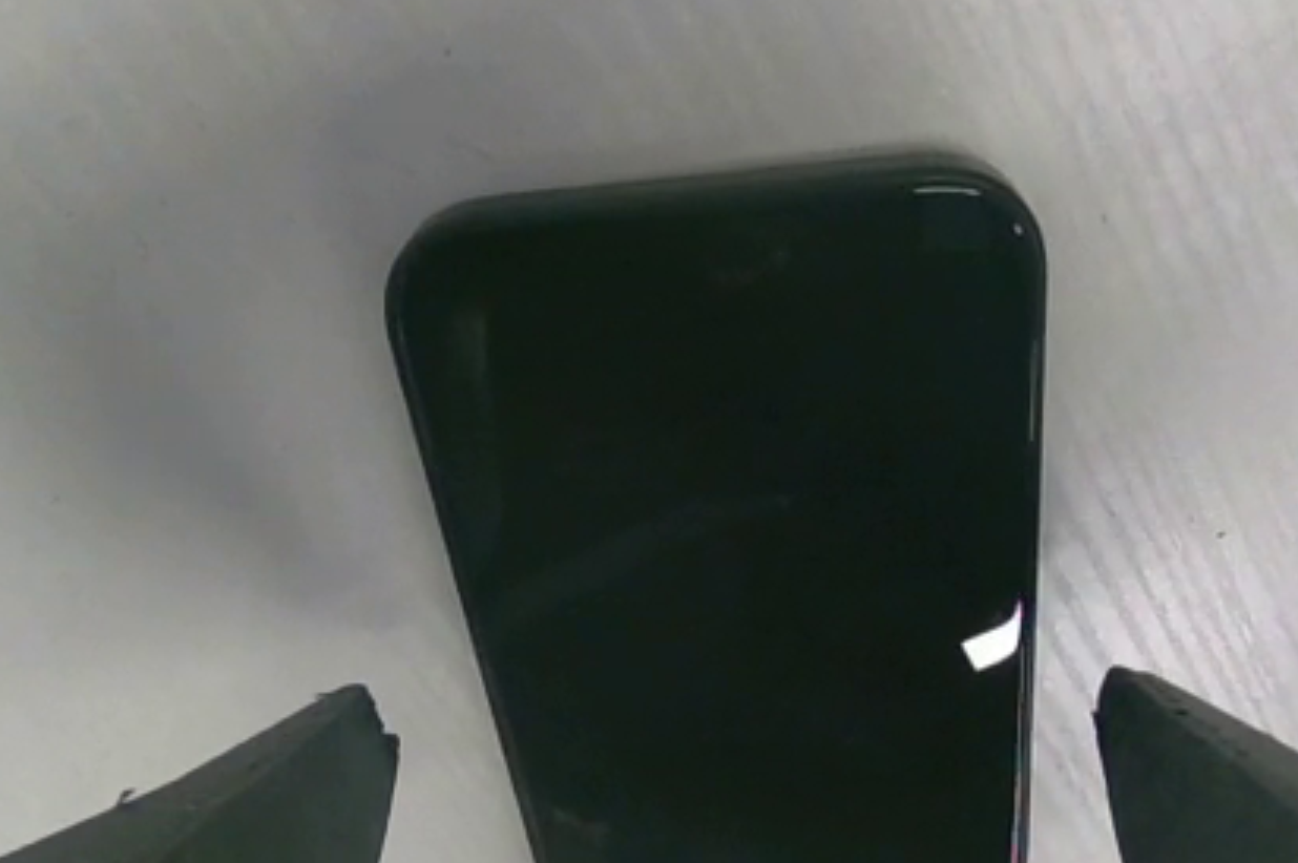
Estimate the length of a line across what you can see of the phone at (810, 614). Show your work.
Actual size: about 7.1 cm
Edge pixels: (476, 649), (1034, 592)
Size in pixels = sqrt((1034 - 476)^2 + (649 - 592)^2) = 561 px
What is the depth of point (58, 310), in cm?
13.7
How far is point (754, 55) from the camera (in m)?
0.125
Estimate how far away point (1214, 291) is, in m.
0.139
